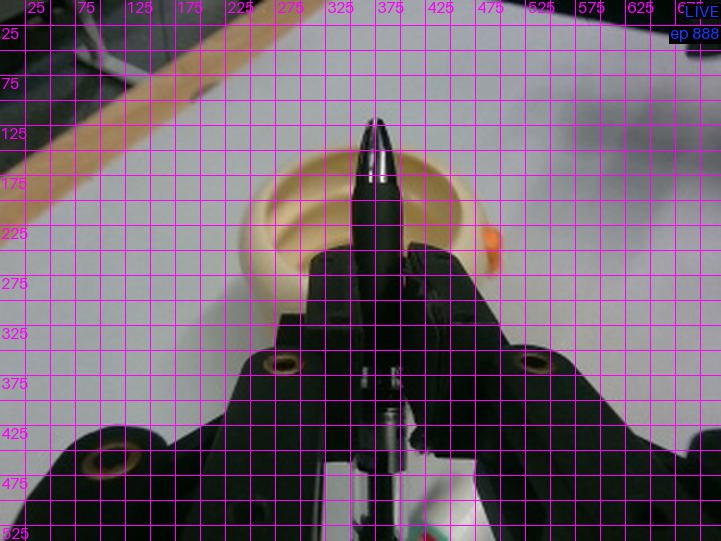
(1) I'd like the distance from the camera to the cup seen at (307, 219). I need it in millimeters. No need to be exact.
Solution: about 229 mm
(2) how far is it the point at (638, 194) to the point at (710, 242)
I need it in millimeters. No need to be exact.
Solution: about 51 mm
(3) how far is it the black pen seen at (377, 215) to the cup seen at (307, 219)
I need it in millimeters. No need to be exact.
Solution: about 130 mm
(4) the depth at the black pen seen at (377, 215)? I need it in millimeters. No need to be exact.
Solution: about 103 mm
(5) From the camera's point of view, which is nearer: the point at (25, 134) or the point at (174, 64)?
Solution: the point at (174, 64)
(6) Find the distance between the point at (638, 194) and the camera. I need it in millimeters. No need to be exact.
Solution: about 338 mm
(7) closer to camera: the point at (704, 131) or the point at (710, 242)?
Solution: the point at (710, 242)
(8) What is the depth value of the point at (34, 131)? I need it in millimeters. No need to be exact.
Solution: about 1460 mm
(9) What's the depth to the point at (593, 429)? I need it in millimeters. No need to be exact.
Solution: about 60 mm
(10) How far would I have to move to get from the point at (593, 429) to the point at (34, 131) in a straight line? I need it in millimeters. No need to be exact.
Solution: about 1803 mm
